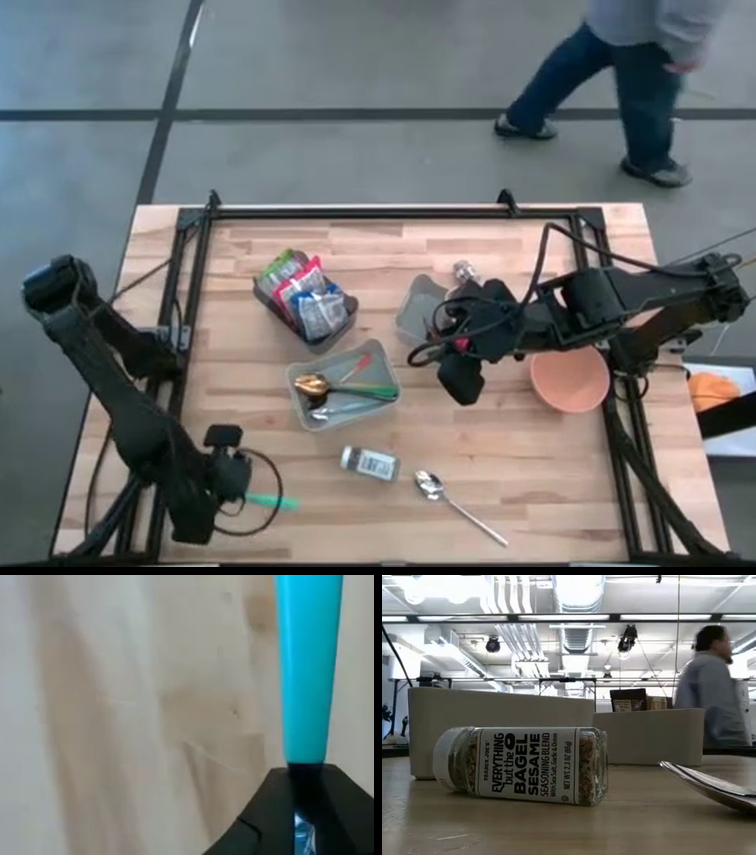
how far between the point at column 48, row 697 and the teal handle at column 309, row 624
123 mm
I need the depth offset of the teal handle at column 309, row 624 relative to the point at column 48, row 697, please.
-92 mm
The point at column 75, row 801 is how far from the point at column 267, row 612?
115 mm
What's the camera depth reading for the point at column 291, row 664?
85 mm
